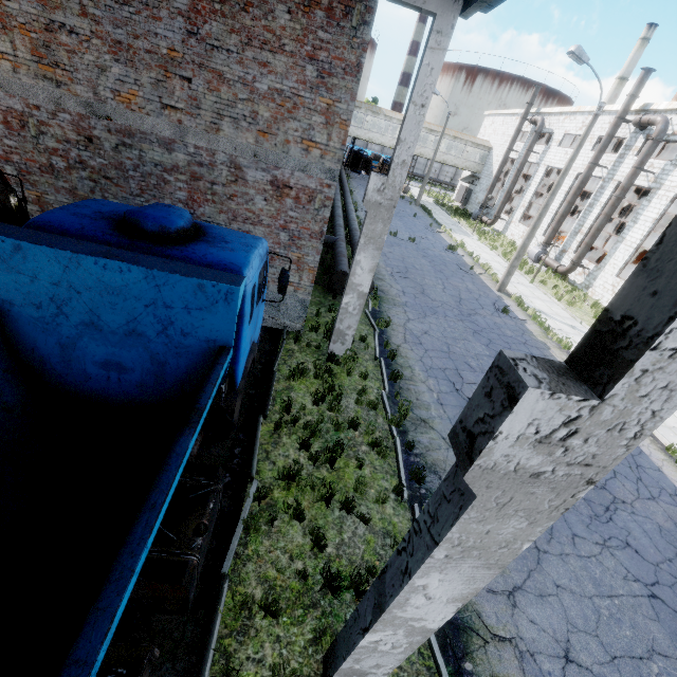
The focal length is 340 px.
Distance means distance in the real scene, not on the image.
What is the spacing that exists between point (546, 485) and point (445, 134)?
156 ft

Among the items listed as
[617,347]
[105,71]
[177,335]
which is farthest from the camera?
[105,71]

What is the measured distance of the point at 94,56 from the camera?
6.81 metres

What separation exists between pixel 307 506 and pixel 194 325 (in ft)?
12.4

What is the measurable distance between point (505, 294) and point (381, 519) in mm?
16349

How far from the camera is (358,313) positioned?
925 cm

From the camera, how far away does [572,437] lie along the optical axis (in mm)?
1677

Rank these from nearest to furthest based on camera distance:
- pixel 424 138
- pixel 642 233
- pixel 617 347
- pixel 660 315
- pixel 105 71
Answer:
pixel 660 315, pixel 617 347, pixel 105 71, pixel 642 233, pixel 424 138

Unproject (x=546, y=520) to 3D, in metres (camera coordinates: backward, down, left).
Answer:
(-2.09, 1.13, -1.29)

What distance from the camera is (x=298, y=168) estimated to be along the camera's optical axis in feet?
26.2

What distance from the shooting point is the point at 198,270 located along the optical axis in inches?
160

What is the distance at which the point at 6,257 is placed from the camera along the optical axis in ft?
12.1

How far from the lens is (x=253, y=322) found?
563 centimetres

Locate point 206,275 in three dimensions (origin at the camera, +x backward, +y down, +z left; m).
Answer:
(-4.00, -0.74, 1.56)

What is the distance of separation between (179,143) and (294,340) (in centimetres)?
553

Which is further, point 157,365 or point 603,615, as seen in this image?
point 603,615

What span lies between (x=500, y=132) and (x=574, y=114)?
12.8m

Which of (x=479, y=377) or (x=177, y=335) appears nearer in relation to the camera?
(x=177, y=335)

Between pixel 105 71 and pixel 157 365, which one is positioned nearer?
pixel 157 365

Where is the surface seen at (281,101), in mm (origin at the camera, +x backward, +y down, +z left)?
(-7262, -5095, 1214)

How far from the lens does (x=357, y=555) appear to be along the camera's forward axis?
544cm

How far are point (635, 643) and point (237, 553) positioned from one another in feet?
21.2

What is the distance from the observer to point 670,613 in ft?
19.5
